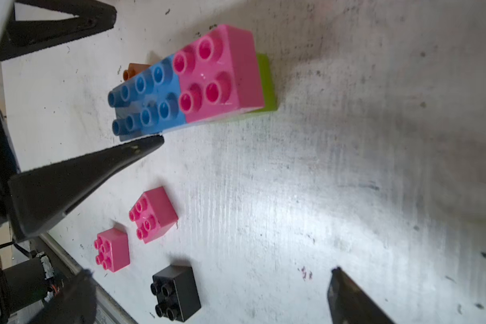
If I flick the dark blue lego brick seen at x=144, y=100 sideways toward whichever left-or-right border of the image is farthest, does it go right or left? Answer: Right.
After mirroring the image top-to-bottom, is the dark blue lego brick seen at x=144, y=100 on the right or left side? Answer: Left.
